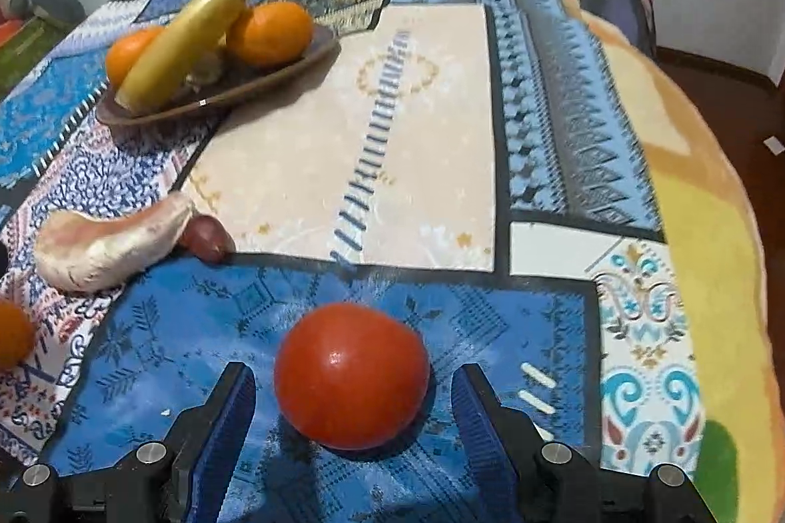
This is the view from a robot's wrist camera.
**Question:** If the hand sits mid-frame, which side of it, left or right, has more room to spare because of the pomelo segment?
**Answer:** right

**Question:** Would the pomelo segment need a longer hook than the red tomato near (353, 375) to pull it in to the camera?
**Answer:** yes

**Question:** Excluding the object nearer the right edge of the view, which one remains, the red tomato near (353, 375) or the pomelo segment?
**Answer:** the pomelo segment

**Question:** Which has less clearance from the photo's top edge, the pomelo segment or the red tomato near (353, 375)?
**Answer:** the pomelo segment

